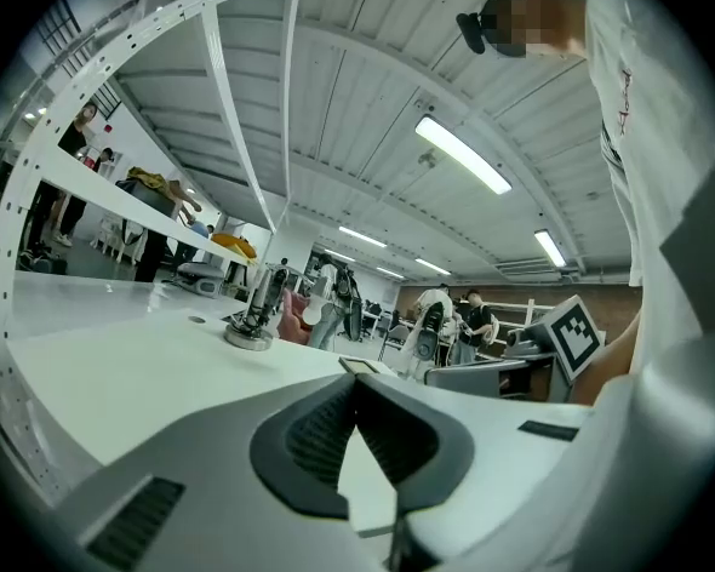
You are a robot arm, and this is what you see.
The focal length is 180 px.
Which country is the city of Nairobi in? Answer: Nairobi is in Kenya.
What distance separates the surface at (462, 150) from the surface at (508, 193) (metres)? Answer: 1.24 meters
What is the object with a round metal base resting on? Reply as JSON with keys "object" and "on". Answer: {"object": "object with a round metal base", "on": "white tabletop"}
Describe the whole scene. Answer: This is a wide, fisheye view of a busy indoor workspace with a white ceiling and long bright lights. A white tabletop and a white perforated metal frame are close by on the left, and a person in a white top stands close on the right. Several other people are standing around in the background.
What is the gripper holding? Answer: Nothing that can be seen
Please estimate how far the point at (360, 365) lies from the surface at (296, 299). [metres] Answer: 2.00 meters
